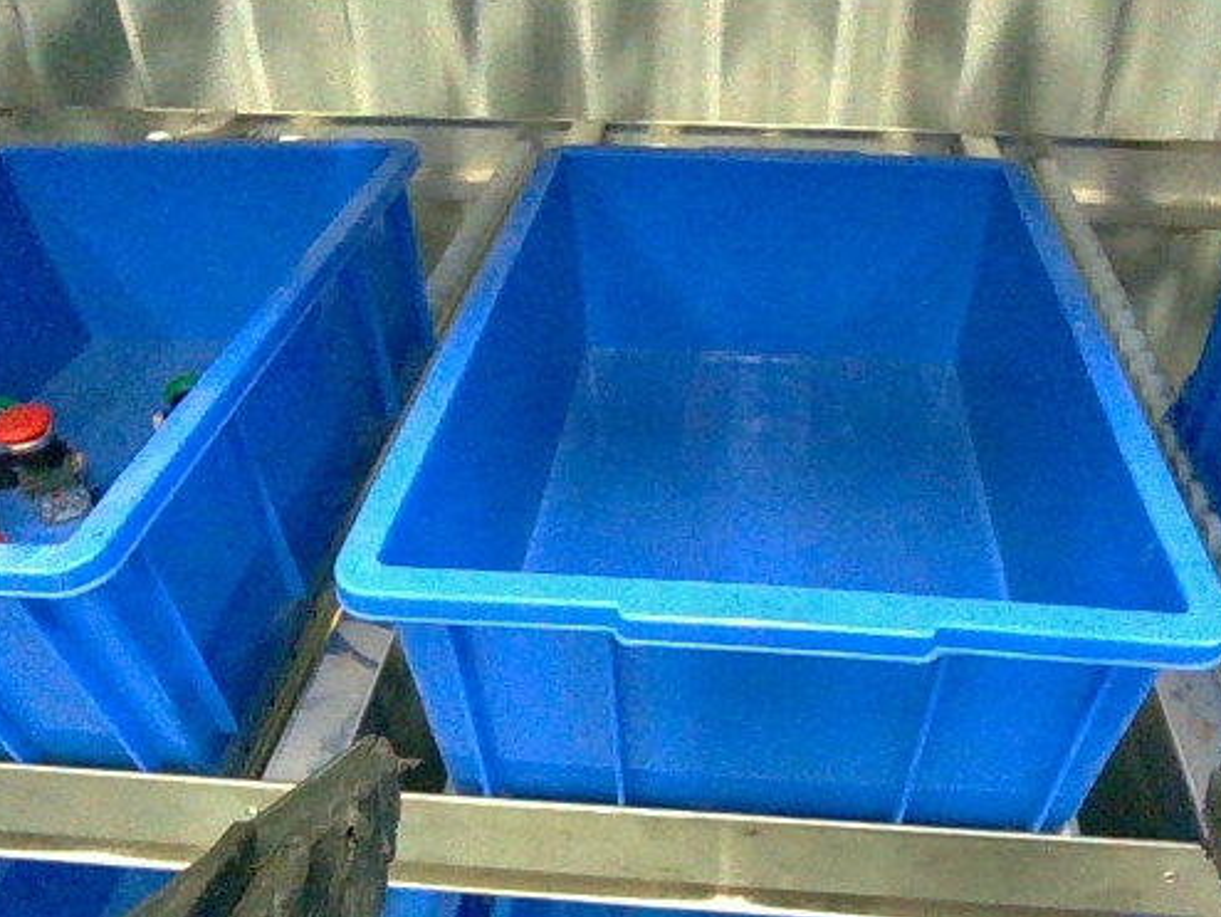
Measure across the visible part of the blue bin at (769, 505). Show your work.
Real size ≈ 35.1 cm
Opposite edges: (387, 462), (1179, 504)
Size in pixels = √((1179 − 387)² + (504 − 462)²) = 793 px
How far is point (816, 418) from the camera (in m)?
0.770
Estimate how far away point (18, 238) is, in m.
0.764
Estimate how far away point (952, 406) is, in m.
0.777
